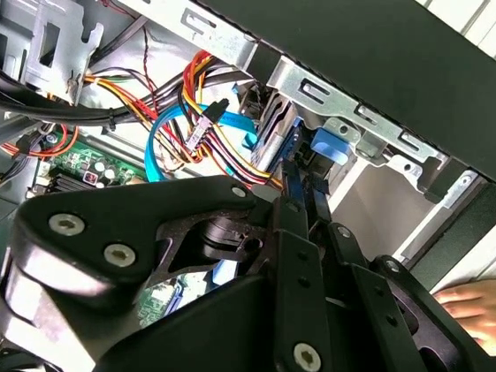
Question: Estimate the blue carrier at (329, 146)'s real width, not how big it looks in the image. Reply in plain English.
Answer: A gripper closing on the blue carrier at (329, 146) needs an opening of about 0.4 in.

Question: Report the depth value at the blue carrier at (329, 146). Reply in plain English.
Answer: The blue carrier at (329, 146) appears at a camera distance of 6.0 in.

